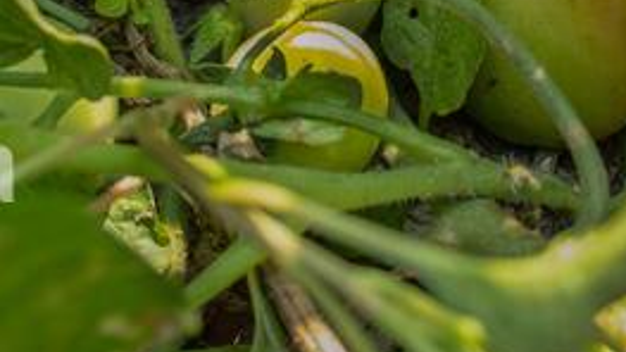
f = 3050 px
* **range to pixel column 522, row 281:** 53.3 centimeters
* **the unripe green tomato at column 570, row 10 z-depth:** 76.0 centimeters
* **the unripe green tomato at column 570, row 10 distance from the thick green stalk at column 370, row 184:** 11.7 centimeters
